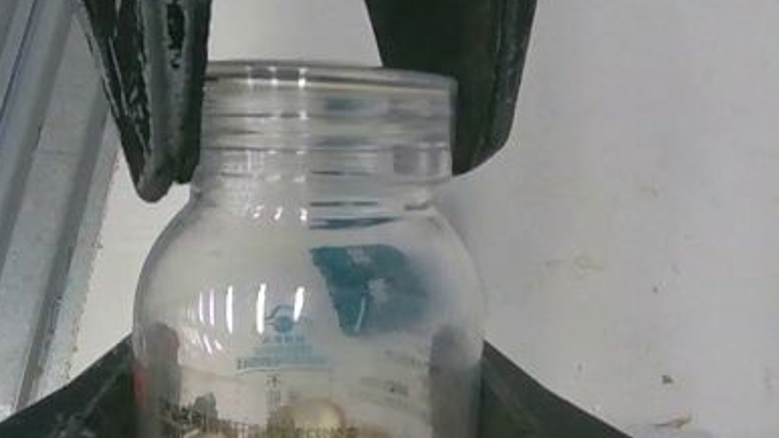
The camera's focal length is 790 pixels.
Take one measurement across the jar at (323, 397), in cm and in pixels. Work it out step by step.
True size ≈ 4.6 cm
Edge pixels: (138, 397), (475, 397)
Size in pixels = 475 - 138 = 337 px
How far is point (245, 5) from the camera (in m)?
0.371
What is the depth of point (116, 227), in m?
0.336
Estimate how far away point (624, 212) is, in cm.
31.8
